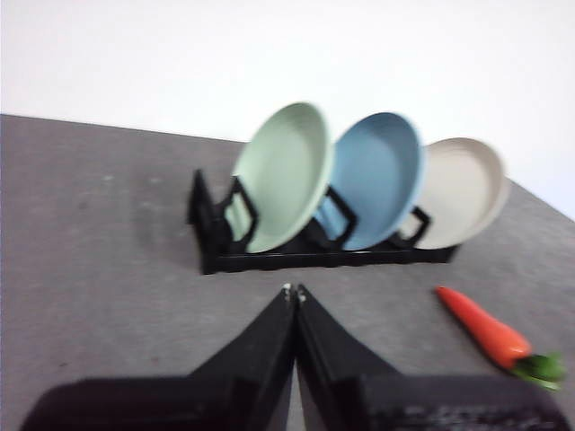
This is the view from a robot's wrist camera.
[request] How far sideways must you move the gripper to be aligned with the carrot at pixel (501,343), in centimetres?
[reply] Right by 24.2 centimetres.
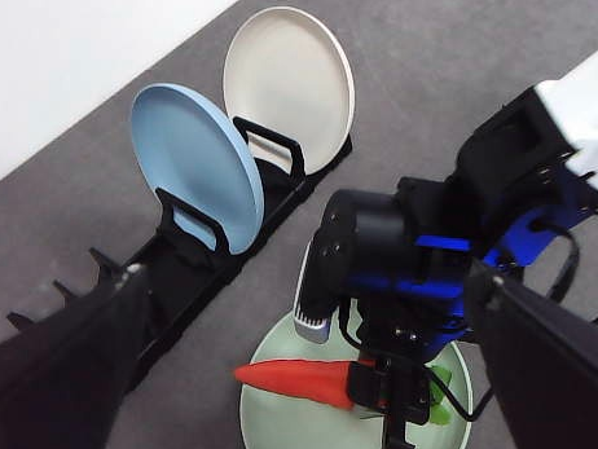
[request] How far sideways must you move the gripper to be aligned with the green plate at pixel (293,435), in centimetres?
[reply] Left by 1.3 centimetres.
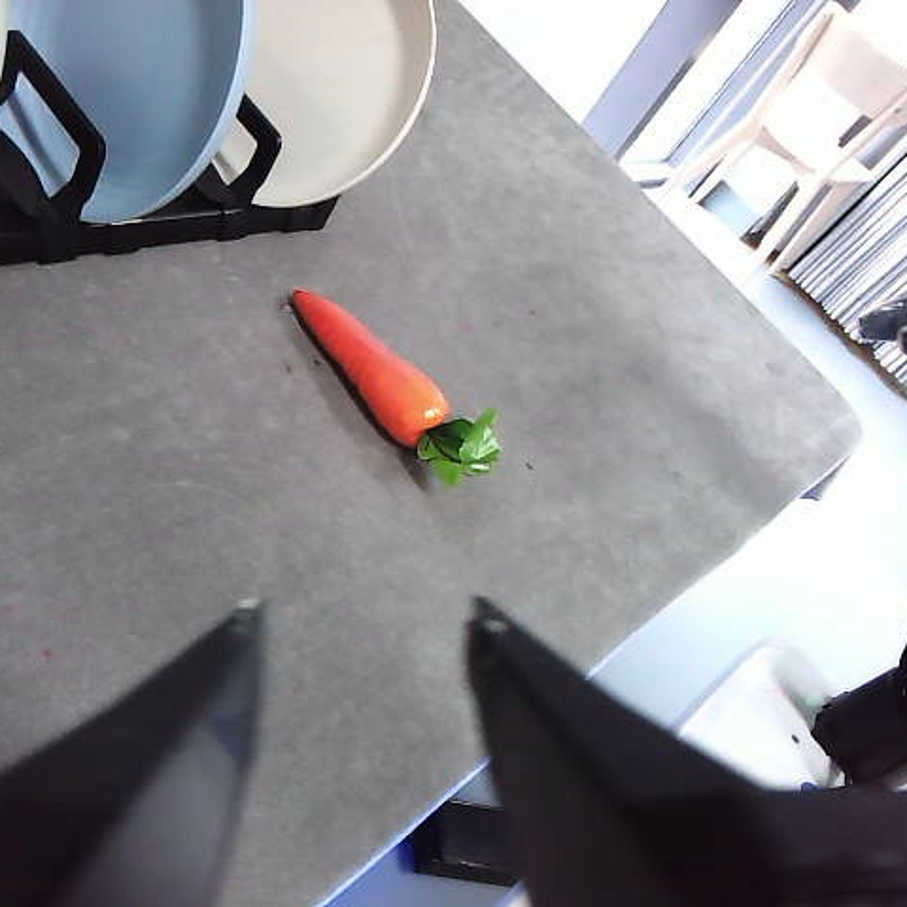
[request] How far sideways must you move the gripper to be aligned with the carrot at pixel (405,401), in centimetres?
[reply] Right by 2.4 centimetres.
